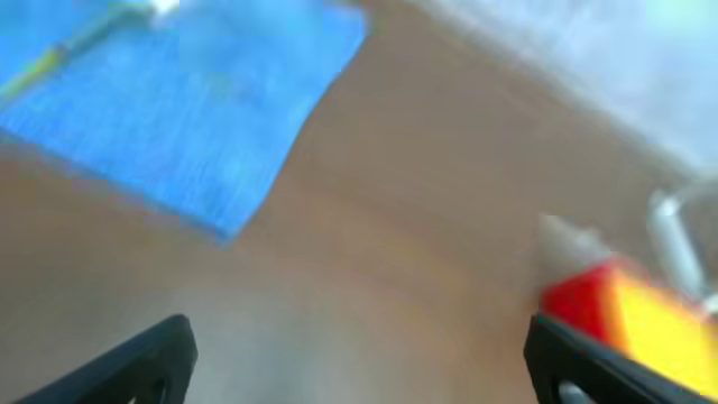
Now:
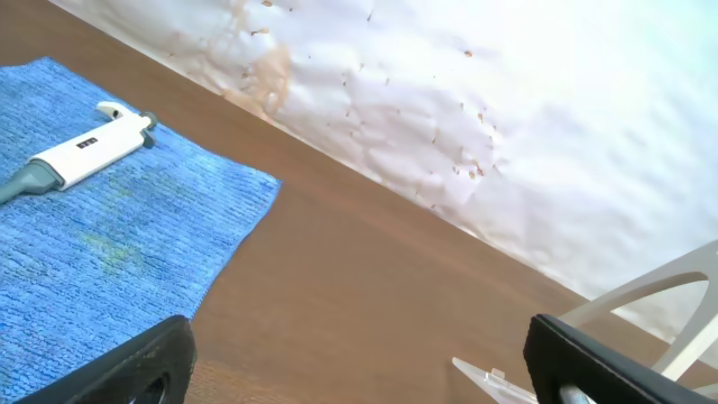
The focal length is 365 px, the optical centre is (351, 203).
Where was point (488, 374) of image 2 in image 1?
[584, 233]
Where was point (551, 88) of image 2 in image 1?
out of view
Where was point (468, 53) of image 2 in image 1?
out of view
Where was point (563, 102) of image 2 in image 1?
out of view
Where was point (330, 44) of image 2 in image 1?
out of view
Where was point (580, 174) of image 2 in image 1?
out of view
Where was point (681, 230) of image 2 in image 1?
out of view
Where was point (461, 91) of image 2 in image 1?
out of view
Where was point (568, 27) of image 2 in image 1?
out of view
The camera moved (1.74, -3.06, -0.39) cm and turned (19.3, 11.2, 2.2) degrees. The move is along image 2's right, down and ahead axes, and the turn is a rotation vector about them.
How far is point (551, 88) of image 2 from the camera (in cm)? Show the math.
In image 1: out of view, so can't triangulate
Estimated depth ≈ 55.4 cm
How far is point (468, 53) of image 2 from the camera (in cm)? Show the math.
In image 1: out of view, so can't triangulate
Estimated depth ≈ 53.7 cm
